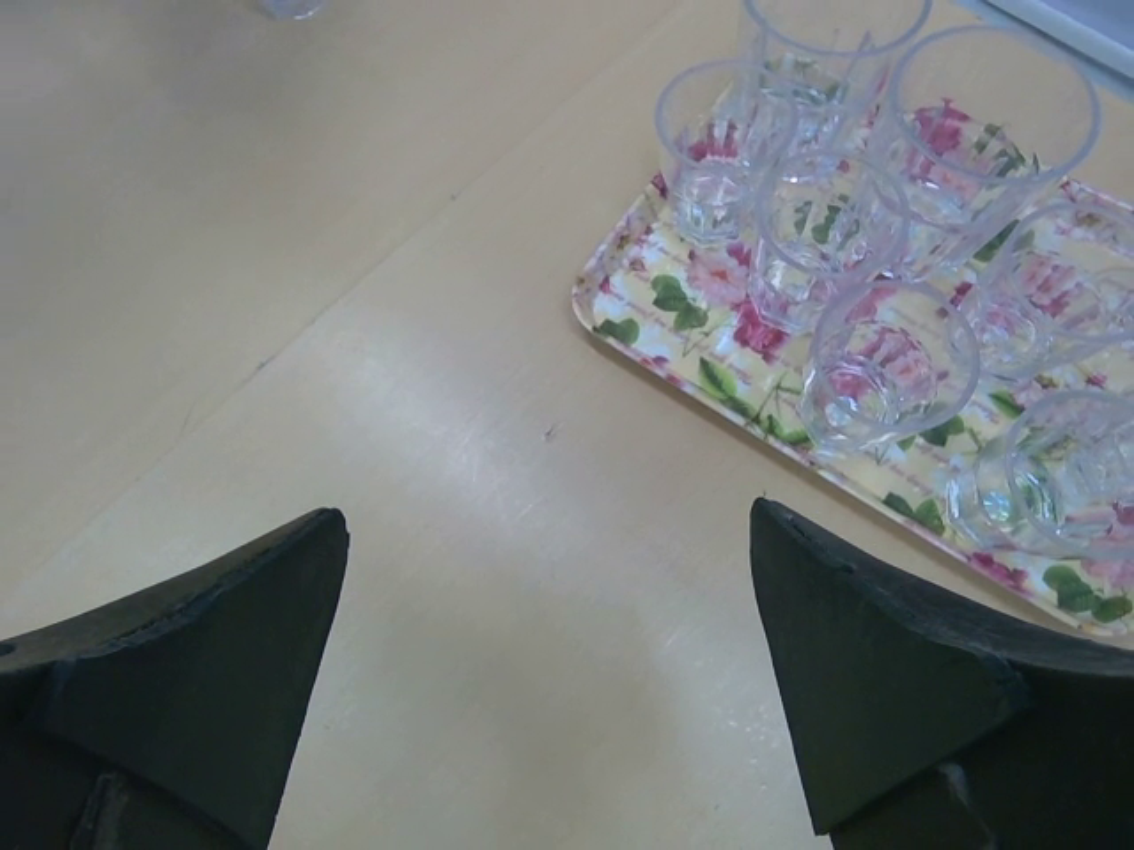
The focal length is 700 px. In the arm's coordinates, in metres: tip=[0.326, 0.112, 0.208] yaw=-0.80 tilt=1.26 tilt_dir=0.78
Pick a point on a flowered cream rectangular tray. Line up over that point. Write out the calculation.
Flowered cream rectangular tray: pixel (640, 287)
Where the gripper would land: (574, 623)
Gap right in the image ≈ 0.036 m
Gap up in the image ≈ 0.169 m
Image right, in the arm's axes = (cos(yaw), sin(yaw)) = (cos(-0.80), sin(-0.80)) = (0.697, -0.717)
Image up, in the arm's axes = (-sin(yaw), cos(yaw)) = (0.717, 0.697)
Move = gap right × image right + gap up × image up = 0.036 × (0.697, -0.717) + 0.169 × (0.717, 0.697) = (0.146, 0.092) m
New position = tip + move = (0.326, 0.112) + (0.146, 0.092) = (0.472, 0.204) m
Length of the move = √(0.146² + 0.092²) = 0.173 m
Lined up before the move (within 0.02 m)? 0.173 ≥ 0.02, so no
